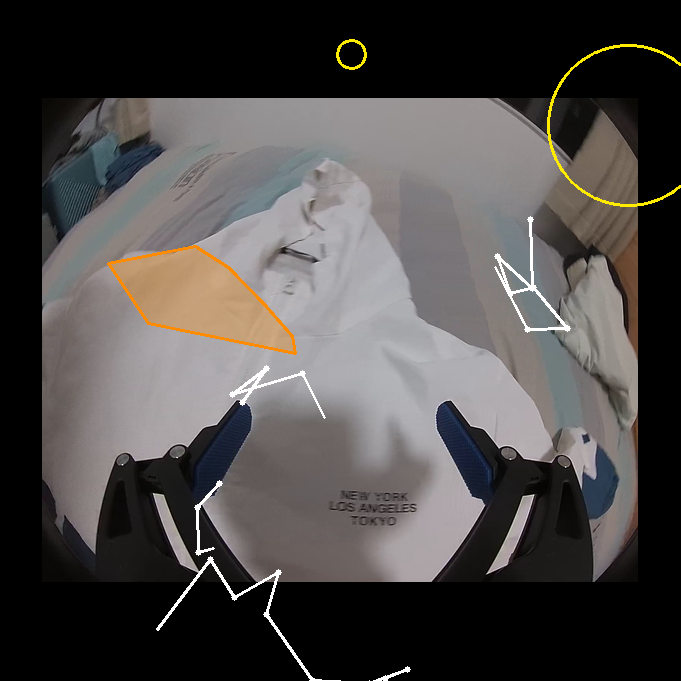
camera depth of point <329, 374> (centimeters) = 19
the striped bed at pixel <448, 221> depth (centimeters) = 41
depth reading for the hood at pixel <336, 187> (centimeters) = 30
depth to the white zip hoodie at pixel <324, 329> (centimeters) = 21
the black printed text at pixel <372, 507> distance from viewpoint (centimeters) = 13
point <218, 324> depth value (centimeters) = 18
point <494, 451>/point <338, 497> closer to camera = point <494, 451>
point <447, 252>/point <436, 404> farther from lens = point <447, 252>
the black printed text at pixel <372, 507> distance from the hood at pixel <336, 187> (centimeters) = 40
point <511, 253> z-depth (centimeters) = 43
